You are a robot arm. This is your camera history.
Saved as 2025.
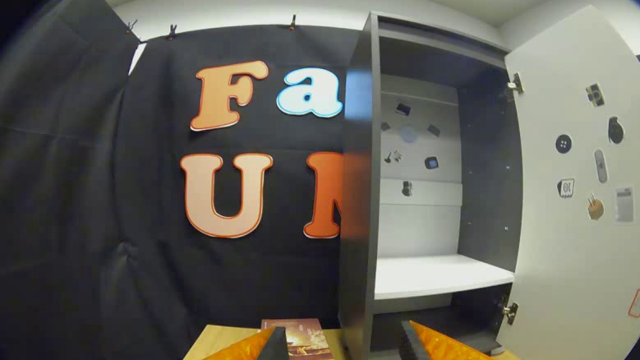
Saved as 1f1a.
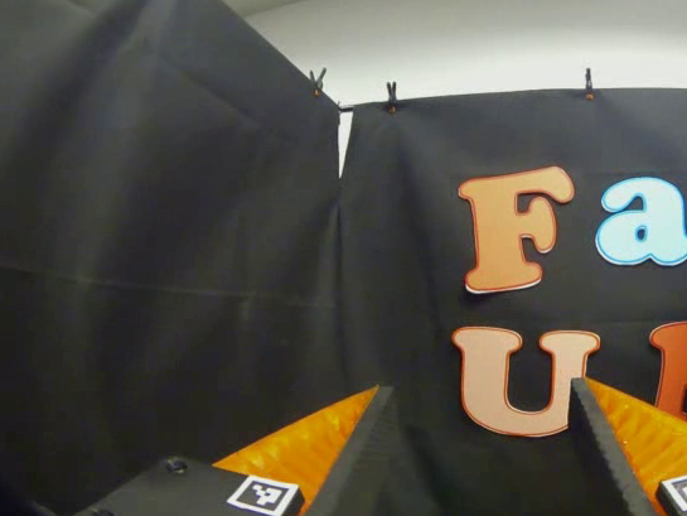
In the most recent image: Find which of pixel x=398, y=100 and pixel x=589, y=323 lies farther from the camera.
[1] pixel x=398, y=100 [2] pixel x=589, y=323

1

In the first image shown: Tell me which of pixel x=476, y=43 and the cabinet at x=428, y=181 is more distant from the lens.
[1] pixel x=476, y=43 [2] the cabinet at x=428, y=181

2

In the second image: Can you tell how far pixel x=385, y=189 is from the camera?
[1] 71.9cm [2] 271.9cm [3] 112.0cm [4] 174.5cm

3

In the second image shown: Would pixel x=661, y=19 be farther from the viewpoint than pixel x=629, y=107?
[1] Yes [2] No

1

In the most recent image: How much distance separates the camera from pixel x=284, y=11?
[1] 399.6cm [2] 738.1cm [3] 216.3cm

3

